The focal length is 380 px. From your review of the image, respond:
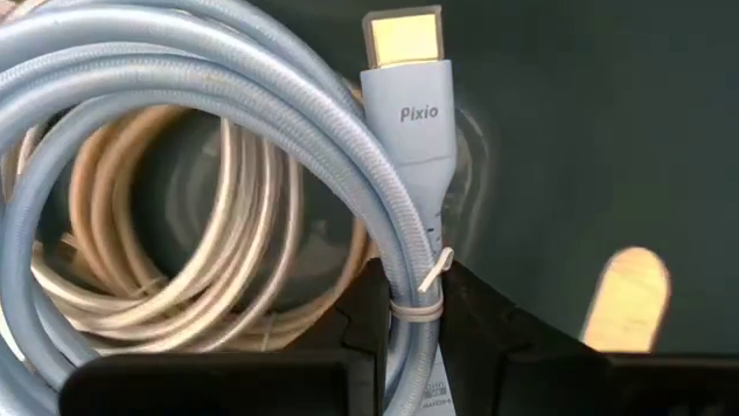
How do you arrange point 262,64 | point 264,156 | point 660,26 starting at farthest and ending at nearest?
point 660,26 > point 264,156 > point 262,64

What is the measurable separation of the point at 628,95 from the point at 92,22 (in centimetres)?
19.4

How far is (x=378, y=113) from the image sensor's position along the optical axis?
8.5 centimetres

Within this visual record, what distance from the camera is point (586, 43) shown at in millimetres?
163

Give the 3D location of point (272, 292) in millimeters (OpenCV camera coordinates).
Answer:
(-37, 32, 144)

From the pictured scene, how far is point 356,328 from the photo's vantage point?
0.213 feet

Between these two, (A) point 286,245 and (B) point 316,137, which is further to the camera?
(A) point 286,245

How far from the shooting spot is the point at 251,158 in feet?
0.424

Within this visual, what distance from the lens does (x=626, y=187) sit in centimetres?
17.3

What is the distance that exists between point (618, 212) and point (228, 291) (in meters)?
0.174

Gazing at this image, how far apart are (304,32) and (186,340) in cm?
13.0

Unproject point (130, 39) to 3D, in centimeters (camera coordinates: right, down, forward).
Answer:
(-4.8, -3.4, 7.5)

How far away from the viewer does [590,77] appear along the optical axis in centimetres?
16.5

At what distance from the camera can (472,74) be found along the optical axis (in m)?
0.164

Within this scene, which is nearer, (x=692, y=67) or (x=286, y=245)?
(x=286, y=245)

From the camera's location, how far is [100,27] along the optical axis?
0.242ft

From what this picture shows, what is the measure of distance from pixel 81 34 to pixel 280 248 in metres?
0.090
